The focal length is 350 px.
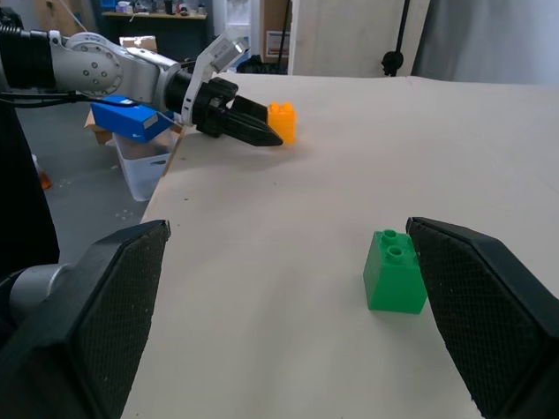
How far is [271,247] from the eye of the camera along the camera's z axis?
265 mm

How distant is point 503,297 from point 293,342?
0.490 feet

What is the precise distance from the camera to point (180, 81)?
1.274 feet

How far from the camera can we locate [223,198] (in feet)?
1.051

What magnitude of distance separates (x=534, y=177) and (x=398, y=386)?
1.051 feet

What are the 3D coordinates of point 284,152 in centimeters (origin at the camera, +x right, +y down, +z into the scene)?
(0.6, -6.7, 40.7)

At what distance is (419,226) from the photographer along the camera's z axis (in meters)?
0.098

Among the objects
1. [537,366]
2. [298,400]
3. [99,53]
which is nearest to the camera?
[537,366]

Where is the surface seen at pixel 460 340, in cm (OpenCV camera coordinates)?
(4.0, 2.9, 7.8)

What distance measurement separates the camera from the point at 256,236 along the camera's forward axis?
0.901 feet

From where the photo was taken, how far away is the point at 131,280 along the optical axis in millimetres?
74

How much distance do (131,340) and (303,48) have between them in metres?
1.308

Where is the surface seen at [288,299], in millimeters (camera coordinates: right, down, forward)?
(5, 57, 224)

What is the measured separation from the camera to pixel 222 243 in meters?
0.265

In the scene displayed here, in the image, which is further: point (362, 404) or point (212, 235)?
point (212, 235)

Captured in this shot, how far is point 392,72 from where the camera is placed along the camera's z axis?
1187 millimetres

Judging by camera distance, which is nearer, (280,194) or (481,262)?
(481,262)

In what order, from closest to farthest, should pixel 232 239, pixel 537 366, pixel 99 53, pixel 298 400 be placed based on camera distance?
pixel 537 366 → pixel 298 400 → pixel 232 239 → pixel 99 53

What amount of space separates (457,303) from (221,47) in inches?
14.75

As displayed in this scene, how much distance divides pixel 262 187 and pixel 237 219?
0.187 feet

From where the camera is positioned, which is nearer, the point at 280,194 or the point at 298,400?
the point at 298,400

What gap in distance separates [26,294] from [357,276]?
1.021ft

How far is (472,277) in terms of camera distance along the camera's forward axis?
7.3cm
